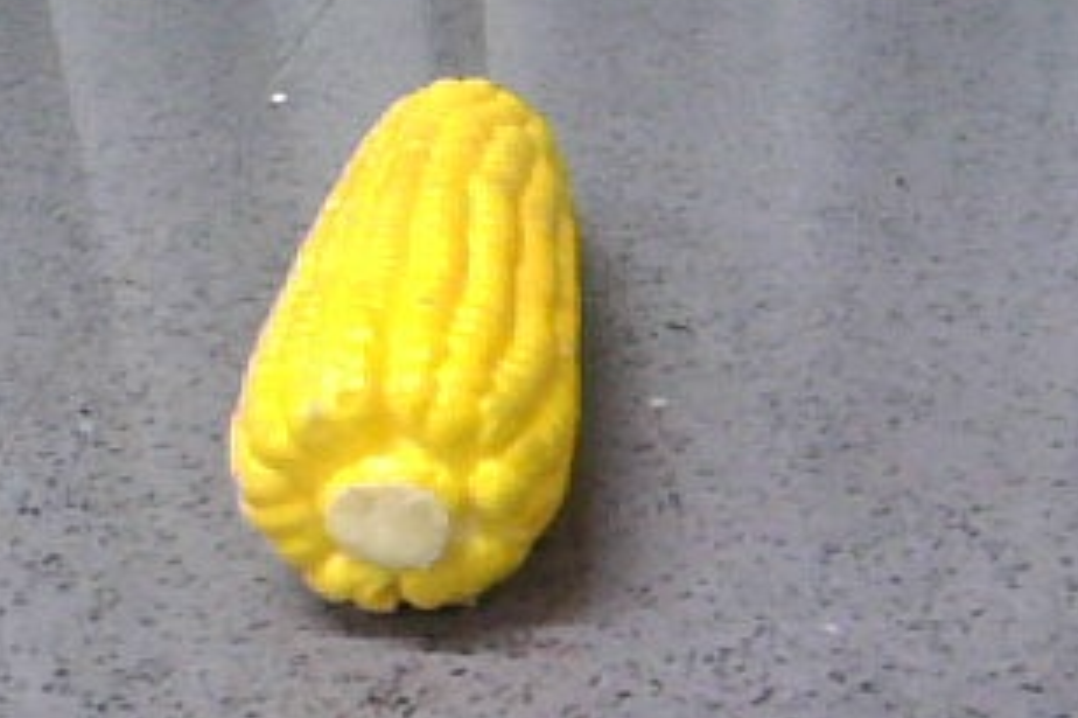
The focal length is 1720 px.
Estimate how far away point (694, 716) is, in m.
0.239
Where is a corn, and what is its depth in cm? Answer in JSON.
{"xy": [404, 432], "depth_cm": 24.0}
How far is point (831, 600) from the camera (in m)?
0.263
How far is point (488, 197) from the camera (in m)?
0.290
